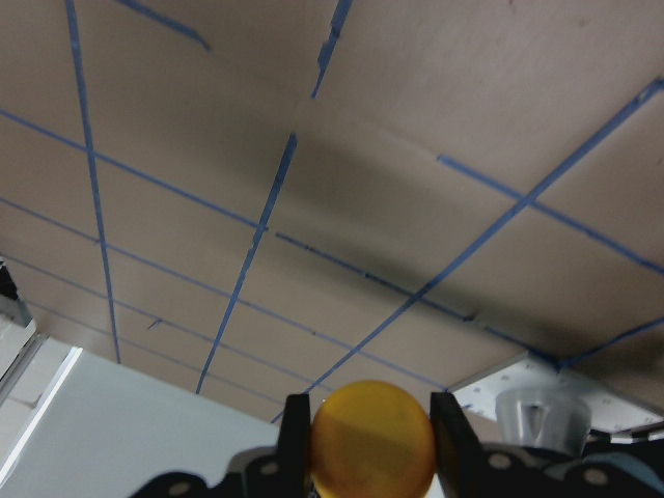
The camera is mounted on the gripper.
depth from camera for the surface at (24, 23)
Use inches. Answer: around 19.1 inches
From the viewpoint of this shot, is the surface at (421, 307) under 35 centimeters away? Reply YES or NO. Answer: NO
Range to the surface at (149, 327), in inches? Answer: around 43.0 inches
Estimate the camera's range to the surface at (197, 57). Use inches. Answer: around 18.2 inches
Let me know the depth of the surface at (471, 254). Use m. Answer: around 0.587 meters
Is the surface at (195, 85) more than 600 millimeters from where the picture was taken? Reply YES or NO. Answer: NO
